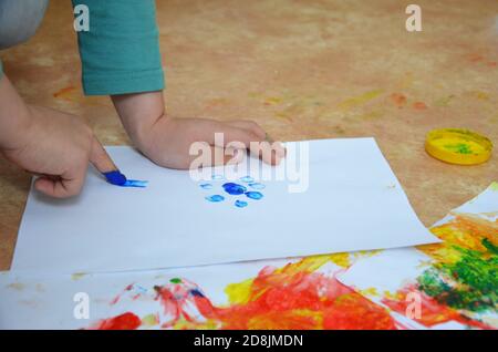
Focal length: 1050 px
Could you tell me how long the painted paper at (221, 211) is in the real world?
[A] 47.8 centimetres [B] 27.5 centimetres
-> [B]
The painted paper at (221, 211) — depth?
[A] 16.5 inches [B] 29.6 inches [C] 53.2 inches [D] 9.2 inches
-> [B]
